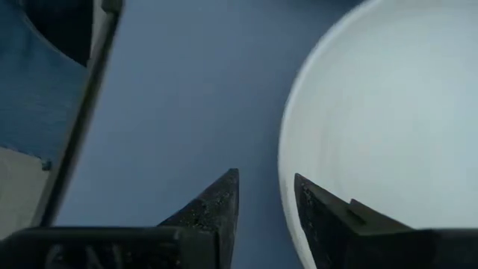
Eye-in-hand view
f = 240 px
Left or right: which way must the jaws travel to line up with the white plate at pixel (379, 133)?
Right.
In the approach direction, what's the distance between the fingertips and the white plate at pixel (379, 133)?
Approximately 0.034 m.
